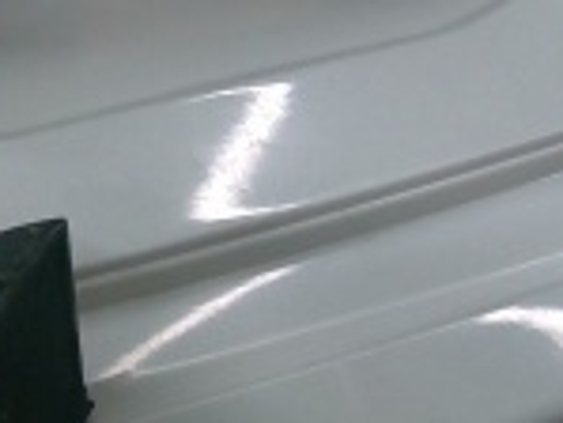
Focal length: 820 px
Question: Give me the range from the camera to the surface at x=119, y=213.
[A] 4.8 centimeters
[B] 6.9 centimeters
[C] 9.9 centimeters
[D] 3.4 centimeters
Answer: C

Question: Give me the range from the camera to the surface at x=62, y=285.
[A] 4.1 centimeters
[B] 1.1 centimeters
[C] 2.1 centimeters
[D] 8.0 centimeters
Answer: D

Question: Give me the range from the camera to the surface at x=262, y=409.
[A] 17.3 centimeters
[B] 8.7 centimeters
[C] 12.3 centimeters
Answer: B

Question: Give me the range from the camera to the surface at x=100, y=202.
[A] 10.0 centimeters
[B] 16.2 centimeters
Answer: A

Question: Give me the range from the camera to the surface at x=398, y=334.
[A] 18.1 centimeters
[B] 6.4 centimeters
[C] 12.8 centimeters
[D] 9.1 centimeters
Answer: D

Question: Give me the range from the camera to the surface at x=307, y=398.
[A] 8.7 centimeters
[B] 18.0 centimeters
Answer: A

